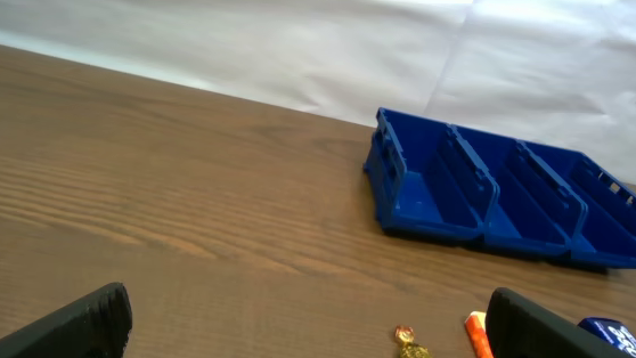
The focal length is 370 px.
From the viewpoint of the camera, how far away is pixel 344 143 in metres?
0.556

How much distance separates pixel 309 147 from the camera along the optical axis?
1.702 ft

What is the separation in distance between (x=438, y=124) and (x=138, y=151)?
36.8 centimetres

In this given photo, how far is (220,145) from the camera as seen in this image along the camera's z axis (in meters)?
0.464

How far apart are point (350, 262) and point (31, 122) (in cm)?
39.3

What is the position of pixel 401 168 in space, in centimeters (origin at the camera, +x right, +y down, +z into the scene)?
(8.2, -1.1, 36.8)

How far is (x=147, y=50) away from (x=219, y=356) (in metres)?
0.489

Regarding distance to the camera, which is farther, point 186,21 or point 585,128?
point 585,128

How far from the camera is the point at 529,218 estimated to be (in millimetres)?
448

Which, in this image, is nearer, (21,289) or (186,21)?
(21,289)

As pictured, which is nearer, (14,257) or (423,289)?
(14,257)

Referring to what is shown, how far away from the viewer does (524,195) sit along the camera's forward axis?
1.512ft

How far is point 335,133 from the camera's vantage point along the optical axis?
57.4 cm

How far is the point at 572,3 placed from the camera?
52.1 centimetres

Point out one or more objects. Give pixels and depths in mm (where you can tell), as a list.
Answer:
- orange pack (479,338)
- gold candy (412,356): 275 mm
- tray (434,218)

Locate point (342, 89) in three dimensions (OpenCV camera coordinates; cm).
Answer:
(3.8, -14.1, 58.4)

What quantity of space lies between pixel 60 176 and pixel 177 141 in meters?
0.134

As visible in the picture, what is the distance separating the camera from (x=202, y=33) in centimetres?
54.3
